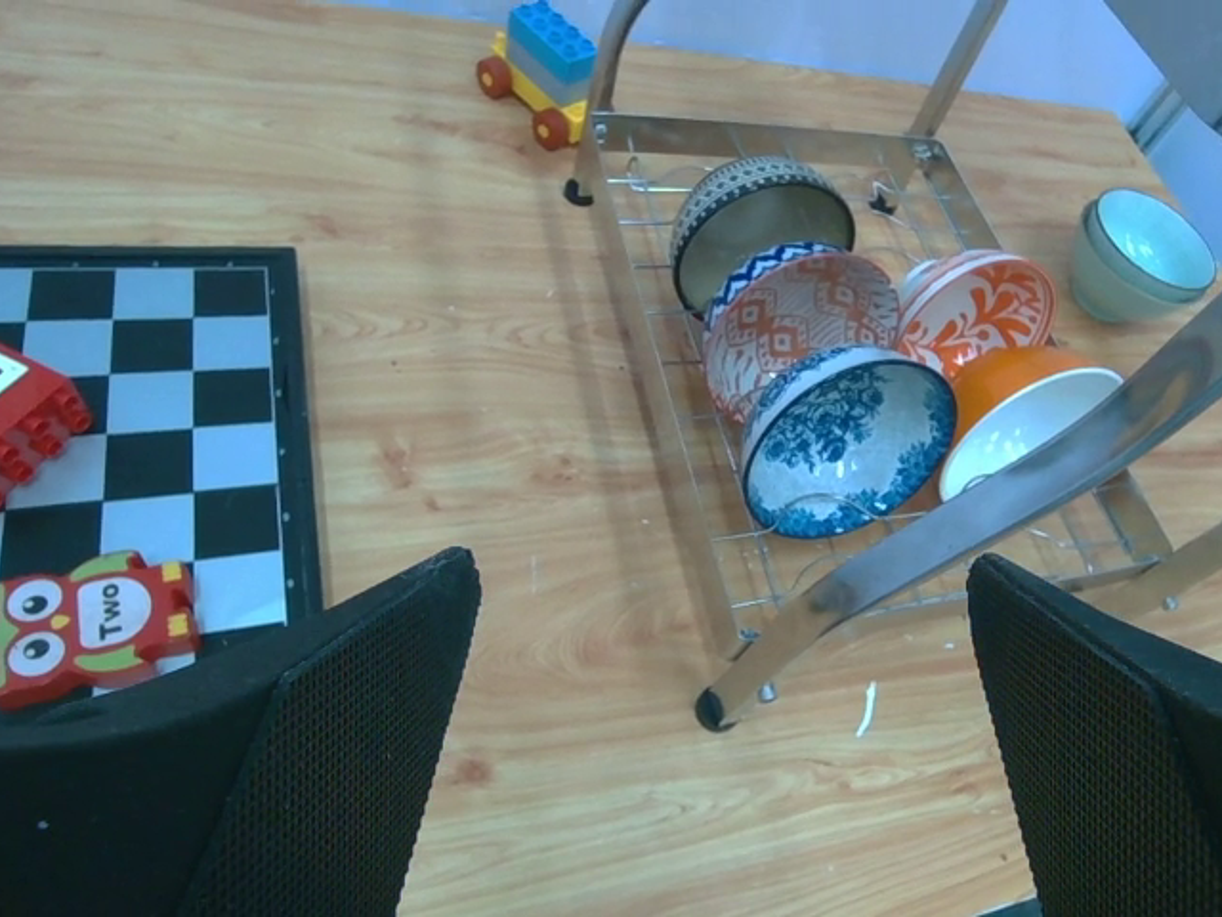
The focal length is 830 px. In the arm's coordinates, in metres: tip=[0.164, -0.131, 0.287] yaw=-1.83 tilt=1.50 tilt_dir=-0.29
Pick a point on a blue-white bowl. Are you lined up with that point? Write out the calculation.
Blue-white bowl: at (852, 428)
Where the gripper would land if lowered straight down: (535, 851)
Offset right in the image: about 0.138 m
Offset up in the image: about 0.220 m
Image right, in the arm's axes = (cos(yaw), sin(yaw)) = (cos(-1.83), sin(-1.83)) = (-0.256, -0.967)
Image up, in the arm's axes = (-sin(yaw), cos(yaw)) = (0.967, -0.256)
Move = offset right * image right + offset up * image up = 0.138 * (-0.256, -0.967) + 0.220 * (0.967, -0.256) = (0.177, -0.190) m
New position = tip + move = (0.164, -0.131) + (0.177, -0.190) = (0.341, -0.321) m
Distance to move = sqrt(0.177^2 + (-0.190)^2) = 0.260 m
Lined up (within 0.02 m)? 0.260 >= 0.02, so no
